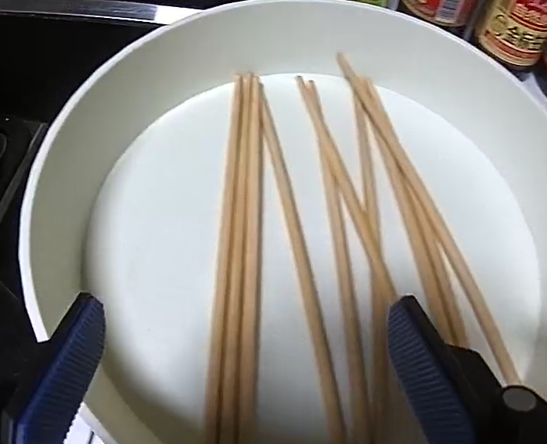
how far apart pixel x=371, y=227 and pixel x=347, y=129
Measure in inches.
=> Roughly 2.8 inches
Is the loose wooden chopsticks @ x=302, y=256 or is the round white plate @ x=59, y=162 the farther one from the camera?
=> The loose wooden chopsticks
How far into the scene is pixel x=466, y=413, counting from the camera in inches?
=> Roughly 3.0 inches
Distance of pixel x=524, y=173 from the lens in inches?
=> Roughly 10.6 inches
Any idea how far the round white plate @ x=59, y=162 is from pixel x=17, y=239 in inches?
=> Roughly 3.3 inches
